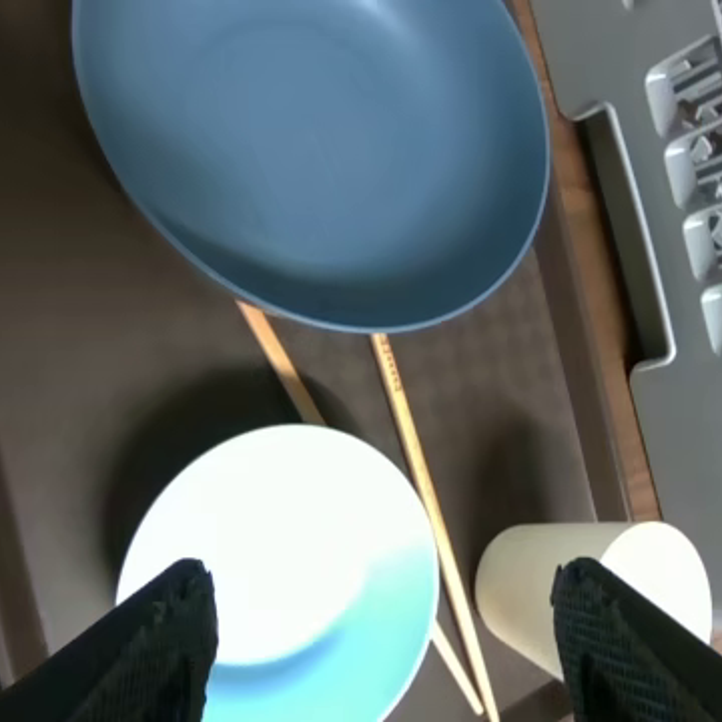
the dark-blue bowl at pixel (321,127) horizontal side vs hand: left
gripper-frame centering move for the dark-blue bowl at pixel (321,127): 2.8 cm left / 3.7 cm up
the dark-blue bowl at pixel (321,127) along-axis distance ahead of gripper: 25.0 cm
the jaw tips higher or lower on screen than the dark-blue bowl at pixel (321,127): lower
